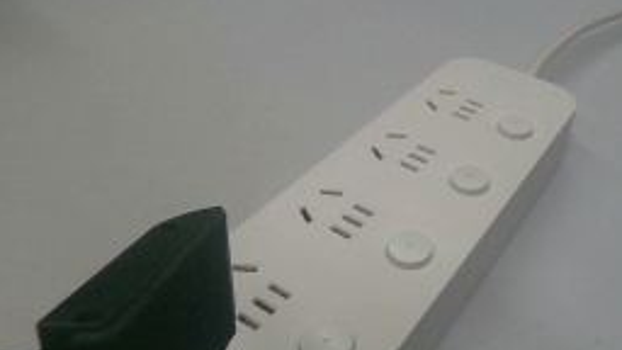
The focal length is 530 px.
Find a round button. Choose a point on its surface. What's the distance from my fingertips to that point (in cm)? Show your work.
Where the fingertips would meet: pixel (432, 229), depth ≈ 11.2 cm
Round button: pixel (326, 346), depth ≈ 13.9 cm
Forward = object depth - fingertip depth = 13.9 - 11.2 = 2.7 cm
Right of the fingertips ≈ -2.6 cm
Down from the fingertips ≈ 3.2 cm
Distance = √(forward² + right² + down²) = √(2.7² + (-2.6)² + 3.2²) = 4.9 cm
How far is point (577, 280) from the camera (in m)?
0.204
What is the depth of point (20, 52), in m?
0.299
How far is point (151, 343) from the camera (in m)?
0.067
